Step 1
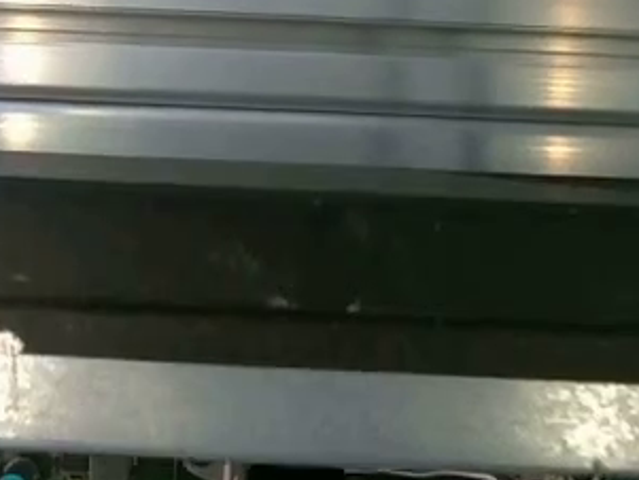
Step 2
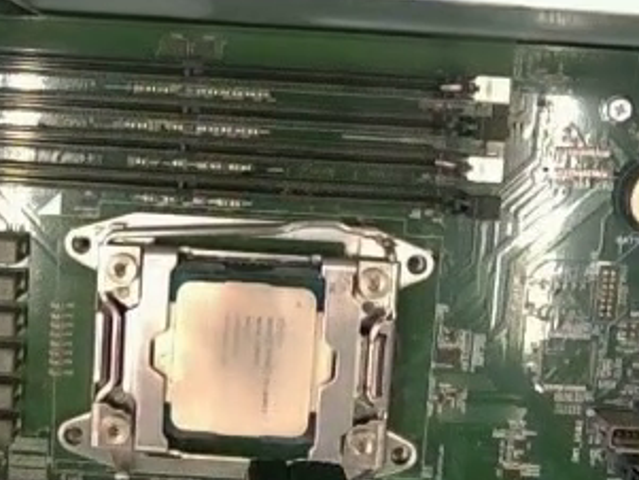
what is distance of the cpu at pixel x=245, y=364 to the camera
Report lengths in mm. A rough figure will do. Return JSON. {"answer_mm": 237}
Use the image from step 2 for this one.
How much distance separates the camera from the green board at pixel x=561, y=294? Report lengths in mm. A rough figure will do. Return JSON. {"answer_mm": 250}
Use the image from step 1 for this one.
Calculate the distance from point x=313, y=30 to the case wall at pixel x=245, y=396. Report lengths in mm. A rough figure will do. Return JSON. {"answer_mm": 185}
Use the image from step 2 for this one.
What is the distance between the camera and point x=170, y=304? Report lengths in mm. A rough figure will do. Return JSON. {"answer_mm": 234}
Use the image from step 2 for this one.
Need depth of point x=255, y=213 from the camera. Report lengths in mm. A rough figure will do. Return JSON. {"answer_mm": 237}
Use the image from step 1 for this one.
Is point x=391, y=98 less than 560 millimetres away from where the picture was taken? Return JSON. {"answer": true}
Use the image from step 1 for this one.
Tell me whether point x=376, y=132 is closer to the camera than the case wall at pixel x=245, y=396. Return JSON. {"answer": false}
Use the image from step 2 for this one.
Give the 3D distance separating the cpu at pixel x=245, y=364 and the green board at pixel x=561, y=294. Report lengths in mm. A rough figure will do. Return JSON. {"answer_mm": 93}
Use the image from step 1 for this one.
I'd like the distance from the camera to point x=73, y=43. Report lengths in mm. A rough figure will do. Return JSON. {"answer_mm": 223}
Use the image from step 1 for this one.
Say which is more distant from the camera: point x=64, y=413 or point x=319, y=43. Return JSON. {"answer": "point x=319, y=43"}
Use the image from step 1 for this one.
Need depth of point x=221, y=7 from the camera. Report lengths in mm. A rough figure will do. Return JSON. {"answer_mm": 224}
